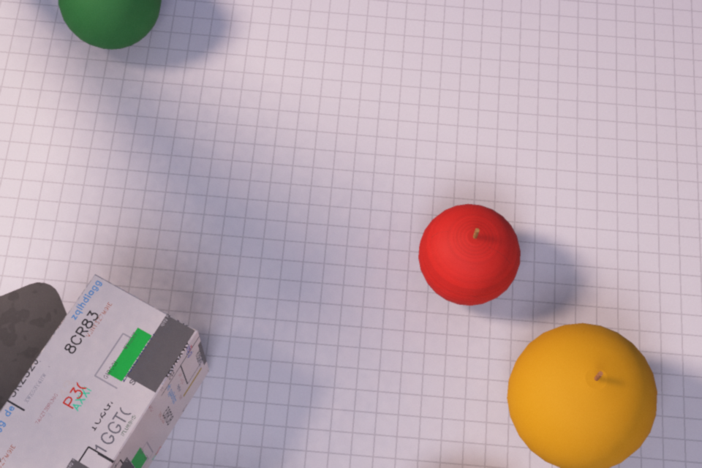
depth of the spot at pixel 0,357
In centimeters, please. Format: JSON
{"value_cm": 72}
What's the distance to the spot at pixel 458,92 from the camera position, in centimeters? Format: JSON
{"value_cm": 80}
How far away from the viewer does the spot at pixel 536,284 sit, in centimeters? Format: JSON
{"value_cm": 74}
What depth would a depth sensor at the camera report for the spot at pixel 445,223, in centimeters? Format: JSON
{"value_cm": 70}
Give me the depth of the spot at pixel 471,229. In centimeters, please. Format: JSON
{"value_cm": 70}
